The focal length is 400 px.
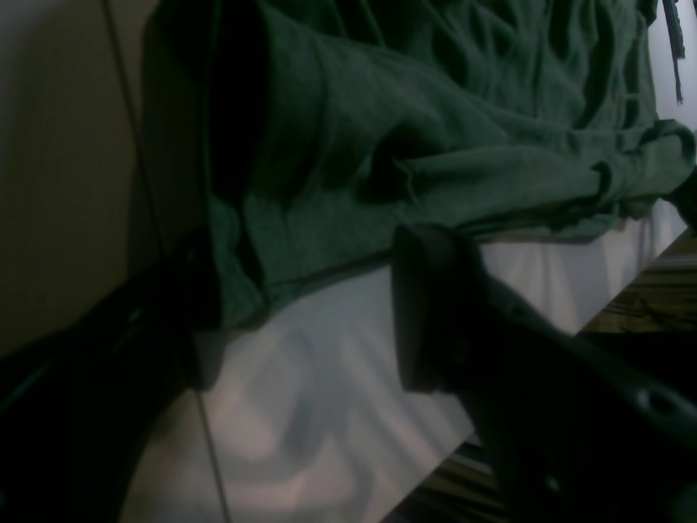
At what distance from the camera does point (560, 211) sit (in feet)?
0.89

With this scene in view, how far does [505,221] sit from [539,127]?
0.09 metres

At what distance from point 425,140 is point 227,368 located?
4.61 inches

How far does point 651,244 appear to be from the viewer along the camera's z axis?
1.542 ft

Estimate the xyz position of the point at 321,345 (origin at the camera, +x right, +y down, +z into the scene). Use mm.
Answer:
(-9, 29, 138)

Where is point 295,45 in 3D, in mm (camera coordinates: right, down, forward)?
(-14, -59, 107)

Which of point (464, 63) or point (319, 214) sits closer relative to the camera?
point (319, 214)

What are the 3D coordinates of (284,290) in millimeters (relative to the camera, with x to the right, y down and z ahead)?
(-21, 9, 126)

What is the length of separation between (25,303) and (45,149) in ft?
0.11

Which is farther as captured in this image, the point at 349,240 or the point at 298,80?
the point at 349,240

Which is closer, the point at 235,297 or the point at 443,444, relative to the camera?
the point at 235,297

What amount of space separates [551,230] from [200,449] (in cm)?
25.9

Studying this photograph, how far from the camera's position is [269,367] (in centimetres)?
12.3

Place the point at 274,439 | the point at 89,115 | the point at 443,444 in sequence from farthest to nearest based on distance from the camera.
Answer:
the point at 443,444, the point at 274,439, the point at 89,115

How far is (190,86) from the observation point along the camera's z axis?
0.356ft

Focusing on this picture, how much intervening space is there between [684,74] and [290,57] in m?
0.84

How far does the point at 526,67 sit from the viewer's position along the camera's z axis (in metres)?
0.25

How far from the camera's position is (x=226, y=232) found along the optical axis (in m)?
0.11

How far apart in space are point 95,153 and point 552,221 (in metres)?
0.27

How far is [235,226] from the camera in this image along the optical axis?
0.11 m

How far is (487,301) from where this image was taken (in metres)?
0.08

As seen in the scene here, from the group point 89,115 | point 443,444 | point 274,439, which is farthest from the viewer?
point 443,444

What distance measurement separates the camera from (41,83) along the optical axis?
0.09 meters
